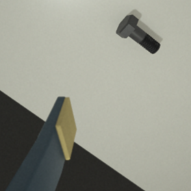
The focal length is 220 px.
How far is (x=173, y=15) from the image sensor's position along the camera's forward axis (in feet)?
0.938

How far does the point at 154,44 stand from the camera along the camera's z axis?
0.973ft

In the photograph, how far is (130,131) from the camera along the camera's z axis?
0.454 m

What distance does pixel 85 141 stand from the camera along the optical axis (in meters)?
0.483

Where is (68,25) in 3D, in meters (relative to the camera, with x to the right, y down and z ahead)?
(-0.038, -0.102, 0.313)

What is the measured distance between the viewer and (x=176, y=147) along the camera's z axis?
18.82 inches

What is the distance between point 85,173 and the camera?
171.7 centimetres

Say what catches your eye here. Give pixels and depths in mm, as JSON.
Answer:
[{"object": "bolt", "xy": [137, 34], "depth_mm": 285}]

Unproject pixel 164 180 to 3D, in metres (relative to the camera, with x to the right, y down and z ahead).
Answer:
(0.175, 0.209, 0.563)

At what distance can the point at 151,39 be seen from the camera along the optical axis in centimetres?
29.4

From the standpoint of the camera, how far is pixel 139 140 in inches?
18.46
